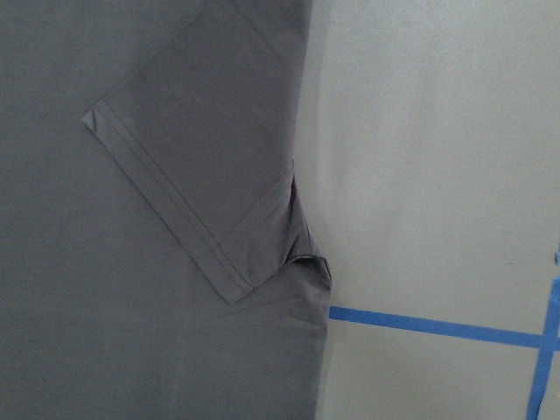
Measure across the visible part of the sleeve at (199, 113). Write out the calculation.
Physical size ~ 19.3 cm
Edges: (193, 17), (212, 285)
Size in the image = sqrt((212 - 193)**2 + (285 - 17)**2) = 269 px
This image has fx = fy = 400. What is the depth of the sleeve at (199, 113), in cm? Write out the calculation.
Distance from the camera = focal length * physical size / size in the image = 400 * 19.3 / 269 = 28.7 cm
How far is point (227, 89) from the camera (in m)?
0.286
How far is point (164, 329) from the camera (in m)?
0.306
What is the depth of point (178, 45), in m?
0.287
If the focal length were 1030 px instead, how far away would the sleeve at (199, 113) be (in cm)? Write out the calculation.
Distance from the camera = focal length * physical size / size in the image = 1030 * 19.3 / 269 = 73.9 cm
